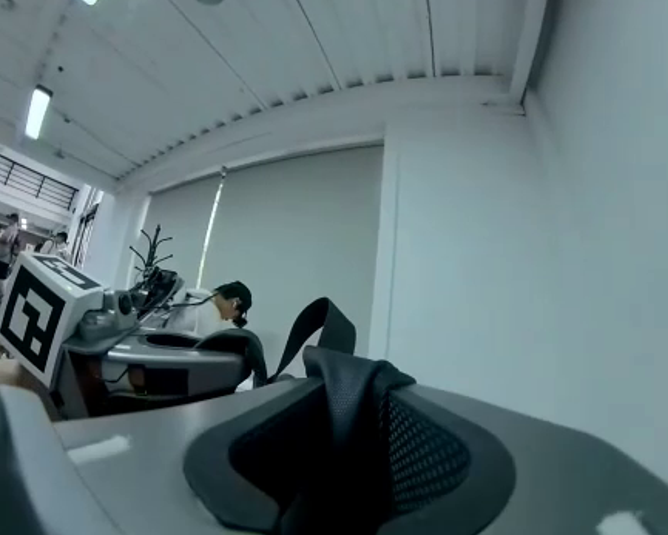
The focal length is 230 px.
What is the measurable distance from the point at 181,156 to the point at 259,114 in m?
1.236

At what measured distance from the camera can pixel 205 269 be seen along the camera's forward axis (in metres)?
2.229

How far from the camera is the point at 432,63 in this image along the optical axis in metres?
1.352

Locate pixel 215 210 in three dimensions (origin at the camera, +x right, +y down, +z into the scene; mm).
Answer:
(-1287, -613, 2367)

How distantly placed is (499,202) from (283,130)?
1.879 metres

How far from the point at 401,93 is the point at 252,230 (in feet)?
5.693

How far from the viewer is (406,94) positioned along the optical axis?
1550 millimetres

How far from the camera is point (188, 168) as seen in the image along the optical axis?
2602 millimetres

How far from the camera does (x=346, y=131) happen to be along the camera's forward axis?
183.2 cm

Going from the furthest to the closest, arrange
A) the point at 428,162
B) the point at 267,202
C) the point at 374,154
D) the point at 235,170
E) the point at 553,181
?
the point at 235,170 > the point at 267,202 > the point at 374,154 > the point at 428,162 > the point at 553,181

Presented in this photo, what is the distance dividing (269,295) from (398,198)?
48.48 inches

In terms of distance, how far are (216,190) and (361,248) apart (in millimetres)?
1865

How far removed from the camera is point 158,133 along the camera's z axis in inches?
92.06

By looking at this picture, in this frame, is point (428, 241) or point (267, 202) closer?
point (428, 241)

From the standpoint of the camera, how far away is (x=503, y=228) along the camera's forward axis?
46.51 inches

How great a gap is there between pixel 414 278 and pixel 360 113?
1.419m

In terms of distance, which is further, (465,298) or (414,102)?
(414,102)

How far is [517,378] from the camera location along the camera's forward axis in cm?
96.8

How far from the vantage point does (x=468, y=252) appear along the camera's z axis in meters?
1.245

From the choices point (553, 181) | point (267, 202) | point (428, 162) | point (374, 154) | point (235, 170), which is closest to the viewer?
point (553, 181)

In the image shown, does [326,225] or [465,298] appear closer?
[465,298]

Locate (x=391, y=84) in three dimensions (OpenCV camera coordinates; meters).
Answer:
(0.446, -1.540, 1.614)

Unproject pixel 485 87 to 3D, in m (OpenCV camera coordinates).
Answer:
(1.143, -1.425, 1.322)
